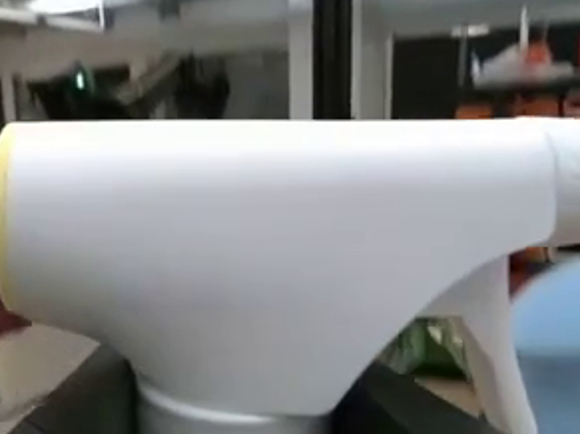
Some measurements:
The range from the camera to the point at (46, 291) is 8 cm.
The camera sees the point at (573, 411) at a depth of 22 cm.
Between the point at (156, 353) and the point at (533, 407), the one that lies farther from the camera is the point at (533, 407).
The point at (202, 401) sits 9 cm from the camera.
In this image, the depth of the point at (82, 231) is roughly 8 cm.
From the viewpoint of this photo, the point at (254, 303) is 8 cm away.
